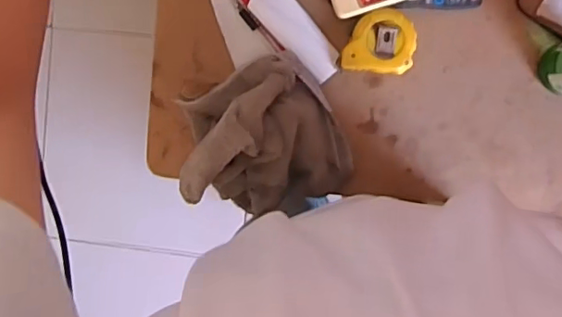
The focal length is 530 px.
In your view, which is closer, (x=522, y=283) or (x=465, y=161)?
(x=522, y=283)

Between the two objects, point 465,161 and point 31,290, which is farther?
point 465,161

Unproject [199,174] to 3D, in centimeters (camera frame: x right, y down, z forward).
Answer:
(-9.6, 1.9, 62.5)

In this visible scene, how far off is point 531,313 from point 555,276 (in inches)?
1.54

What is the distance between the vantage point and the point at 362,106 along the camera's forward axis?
2.251 ft

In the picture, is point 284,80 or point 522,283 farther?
point 284,80

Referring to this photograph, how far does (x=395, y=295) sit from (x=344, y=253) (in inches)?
2.06

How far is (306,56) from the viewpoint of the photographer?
2.163ft

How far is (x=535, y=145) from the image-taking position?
0.687 metres

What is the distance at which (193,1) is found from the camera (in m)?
0.665

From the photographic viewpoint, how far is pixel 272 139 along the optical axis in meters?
0.603

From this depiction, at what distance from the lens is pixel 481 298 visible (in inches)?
10.67

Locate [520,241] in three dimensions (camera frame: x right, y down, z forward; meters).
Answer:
(0.144, 0.050, 0.327)

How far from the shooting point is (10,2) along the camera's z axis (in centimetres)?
32.0

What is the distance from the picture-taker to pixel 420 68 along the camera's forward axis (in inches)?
26.53

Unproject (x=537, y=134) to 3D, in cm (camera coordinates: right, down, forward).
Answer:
(32.4, -3.0, 68.6)

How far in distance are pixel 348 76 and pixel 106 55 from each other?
1.140m

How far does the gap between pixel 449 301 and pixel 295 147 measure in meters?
0.378

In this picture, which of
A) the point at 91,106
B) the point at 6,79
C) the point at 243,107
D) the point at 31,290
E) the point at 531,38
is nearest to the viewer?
the point at 31,290

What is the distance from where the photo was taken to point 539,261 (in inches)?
11.88

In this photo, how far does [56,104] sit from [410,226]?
4.426 ft

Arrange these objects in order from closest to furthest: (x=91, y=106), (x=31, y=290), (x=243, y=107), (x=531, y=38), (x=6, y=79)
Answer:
(x=31, y=290), (x=6, y=79), (x=243, y=107), (x=531, y=38), (x=91, y=106)

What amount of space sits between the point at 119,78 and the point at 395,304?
1.540 m
